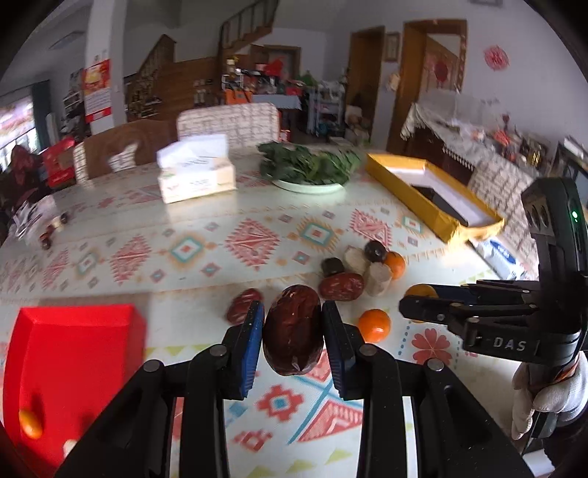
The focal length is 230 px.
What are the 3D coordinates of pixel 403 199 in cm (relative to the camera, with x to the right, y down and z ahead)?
(22.5, -9.8, 41.6)

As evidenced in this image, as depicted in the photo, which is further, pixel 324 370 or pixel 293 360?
pixel 324 370

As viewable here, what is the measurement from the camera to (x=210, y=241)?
29.8 centimetres

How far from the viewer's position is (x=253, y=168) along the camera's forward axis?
0.50 meters

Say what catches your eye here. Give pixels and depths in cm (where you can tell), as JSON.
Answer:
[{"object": "long yellow box", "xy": [409, 197], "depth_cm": 39.4}, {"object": "tissue box", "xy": [197, 177], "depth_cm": 35.8}, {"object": "white packet", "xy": [500, 254]}, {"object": "red box", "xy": [74, 353]}, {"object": "large dark-red date", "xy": [293, 331], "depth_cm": 10.1}, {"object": "patterned tablecloth", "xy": [206, 239], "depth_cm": 30.1}]

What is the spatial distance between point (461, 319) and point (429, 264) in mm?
205

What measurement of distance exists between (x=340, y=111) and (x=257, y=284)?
4087 mm

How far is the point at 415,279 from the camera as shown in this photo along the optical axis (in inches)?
10.37

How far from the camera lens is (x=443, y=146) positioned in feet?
4.04

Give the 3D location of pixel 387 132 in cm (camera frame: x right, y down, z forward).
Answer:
(123.7, -151.8, 251.5)

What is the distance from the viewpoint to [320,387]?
16.4cm

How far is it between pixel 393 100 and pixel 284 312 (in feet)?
10.11

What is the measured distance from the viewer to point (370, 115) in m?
2.88

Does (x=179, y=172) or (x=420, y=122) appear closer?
(x=179, y=172)

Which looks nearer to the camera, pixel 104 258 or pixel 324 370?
pixel 324 370

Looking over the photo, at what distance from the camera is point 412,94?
6.623 feet

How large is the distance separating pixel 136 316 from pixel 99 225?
0.943ft

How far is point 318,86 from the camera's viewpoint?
3.12 metres
